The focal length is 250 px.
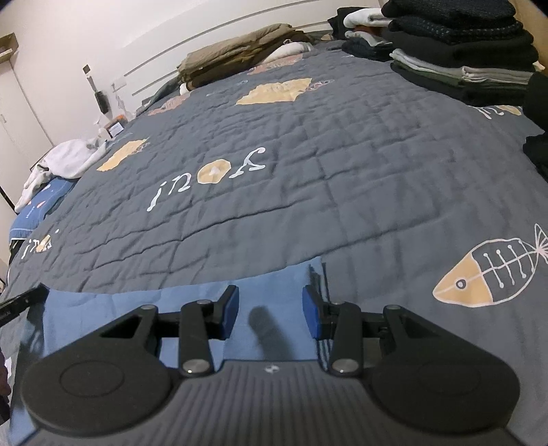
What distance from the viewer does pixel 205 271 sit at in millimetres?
240

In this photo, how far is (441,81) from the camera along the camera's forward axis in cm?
33.0

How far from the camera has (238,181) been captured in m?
0.332

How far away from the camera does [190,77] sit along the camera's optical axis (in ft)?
3.501

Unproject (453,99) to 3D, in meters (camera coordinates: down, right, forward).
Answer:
(-0.222, 0.309, 0.306)

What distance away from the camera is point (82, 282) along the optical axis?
0.952ft

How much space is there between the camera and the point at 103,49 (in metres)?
1.135

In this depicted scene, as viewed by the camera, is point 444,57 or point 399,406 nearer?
point 399,406

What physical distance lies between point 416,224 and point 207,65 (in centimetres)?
122.1

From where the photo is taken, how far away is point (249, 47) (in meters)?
0.988

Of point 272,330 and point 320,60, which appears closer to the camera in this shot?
point 272,330

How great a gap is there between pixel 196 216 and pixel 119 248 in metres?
0.131

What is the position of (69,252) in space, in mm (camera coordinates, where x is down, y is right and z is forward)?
(41, -378, 365)

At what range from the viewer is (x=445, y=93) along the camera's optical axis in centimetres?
32.6

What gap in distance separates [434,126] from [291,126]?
0.758 ft

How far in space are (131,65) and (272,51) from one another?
97.0 centimetres

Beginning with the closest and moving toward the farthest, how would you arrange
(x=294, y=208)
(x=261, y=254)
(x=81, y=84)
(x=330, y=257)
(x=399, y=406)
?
(x=399, y=406) → (x=330, y=257) → (x=261, y=254) → (x=294, y=208) → (x=81, y=84)
